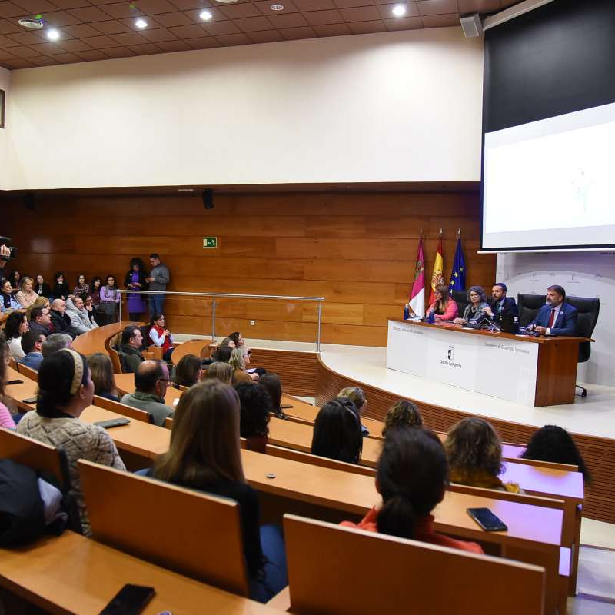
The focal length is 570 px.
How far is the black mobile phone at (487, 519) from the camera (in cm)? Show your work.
Opposite edges: (467, 509), (507, 530)
Physical span across the view: about 13.9 cm
Apparent span = sqrt((507 - 467)^2 + (530 - 509)^2) = 45 px
Depth = focal length * physical span / apparent span = 570 * 13.9 / 45 = 176.1 cm
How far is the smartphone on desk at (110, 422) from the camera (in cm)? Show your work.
Opposite edges: (97, 425), (129, 419)
Physical span across the view: about 15.7 cm
Apparent span = sqrt((129 - 97)^2 + (425 - 419)^2) = 33 px
Depth = focal length * physical span / apparent span = 570 * 15.7 / 33 = 271.2 cm
